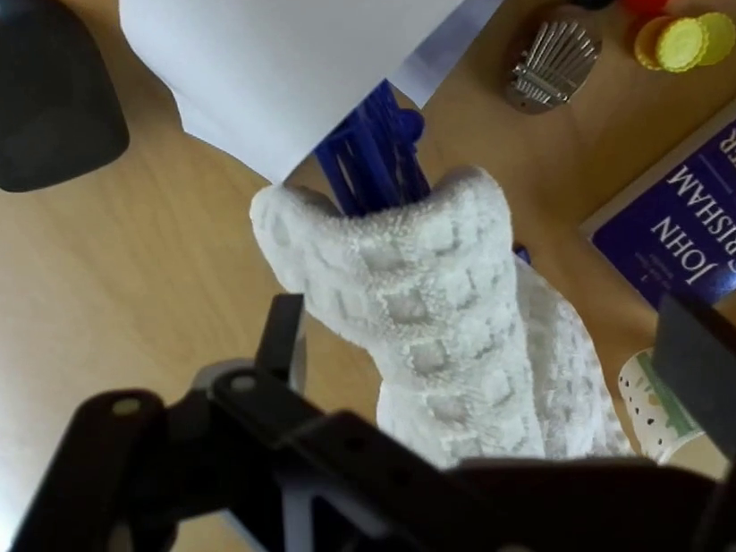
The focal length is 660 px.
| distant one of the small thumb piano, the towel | the small thumb piano |
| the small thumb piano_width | 4.1cm |
